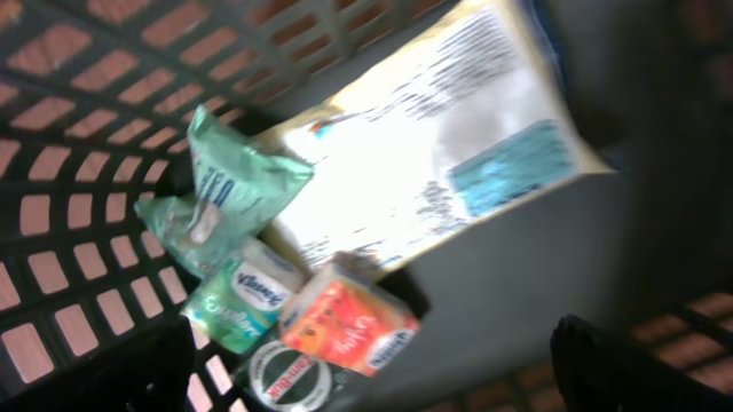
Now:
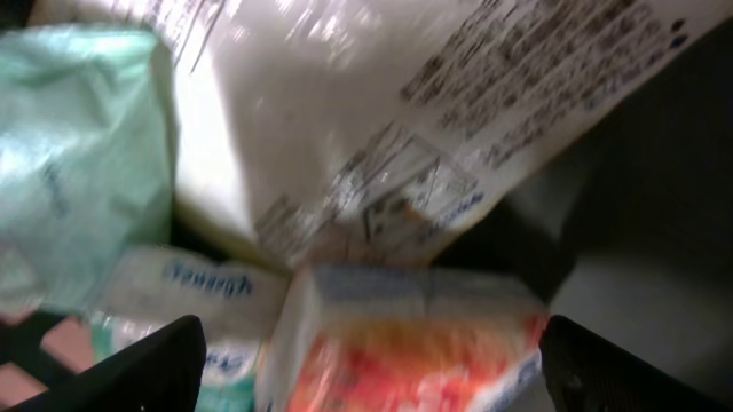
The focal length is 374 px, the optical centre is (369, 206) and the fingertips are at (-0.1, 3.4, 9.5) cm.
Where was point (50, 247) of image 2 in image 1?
[226, 224]
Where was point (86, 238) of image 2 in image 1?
[238, 225]
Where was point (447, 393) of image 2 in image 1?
[367, 329]
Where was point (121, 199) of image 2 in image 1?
[259, 217]
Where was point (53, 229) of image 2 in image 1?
[234, 217]
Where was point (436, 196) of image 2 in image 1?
[382, 252]
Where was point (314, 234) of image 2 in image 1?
[330, 254]
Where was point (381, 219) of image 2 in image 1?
[359, 254]
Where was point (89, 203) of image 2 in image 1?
[251, 213]
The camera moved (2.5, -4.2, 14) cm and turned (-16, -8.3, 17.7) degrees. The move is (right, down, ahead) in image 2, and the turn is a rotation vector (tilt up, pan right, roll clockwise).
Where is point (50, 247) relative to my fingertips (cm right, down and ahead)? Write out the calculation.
Same point in image 1: (226, 224)
Lens distortion: small
Corrected for the turn = (226, 224) rotated by (16, 8.3, -17.7) degrees = (279, 155)
Parallax in x = 279 − 50 = 229 px
Pixels from centre = 279 − 369 = -90 px
Depth = (focal length × move right − pixels from centre × move ahead) / parallax = (374 × 2.5 − (-90) × 14) / 229 = (935 − (-1260)) / 229 = 2195 / 229 = 9.6 cm
Right of the camera = (x − centre x) × depth / focal length = (50 − 369) × 9.6 / 374 = -8.2 cm
Down from the camera = (y − centre y) × depth / focal length = (247 − 206) × 9.6 / 374 = 1.1 cm
From the fingertips = (right, down, depth) − fingertips = (-8.2, 1.1, 9.6) − (-0.1, 3.4, 9.5) = (-8.1, -2.3, 0.1) cm
Between the fingers? no
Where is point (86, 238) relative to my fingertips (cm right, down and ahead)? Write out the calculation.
Same point in image 1: (238, 225)
Lens distortion: small
Corrected for the turn = (238, 225) rotated by (16, 8.3, -17.7) degrees = (290, 152)
Parallax in x = 290 − 86 = 204 px
Pixels from centre = 290 − 369 = -79 px
Depth = (focal length × move right − pixels from centre × move ahead) / parallax = (374 × 2.5 − (-79) × 14) / 204 = (935 − (-1106)) / 204 = 2041 / 204 = 10.0 cm
Right of the camera = (x − centre x) × depth / focal length = (86 − 369) × 10.0 / 374 = -7.6 cm
Down from the camera = (y − centre y) × depth / focal length = (238 − 206) × 10.0 / 374 = 0.9 cm
From the fingertips = (right, down, depth) − fingertips = (-7.6, 0.9, 10.0) − (-0.1, 3.4, 9.5) = (-7.5, -2.5, 0.5) cm
Between the fingers? no
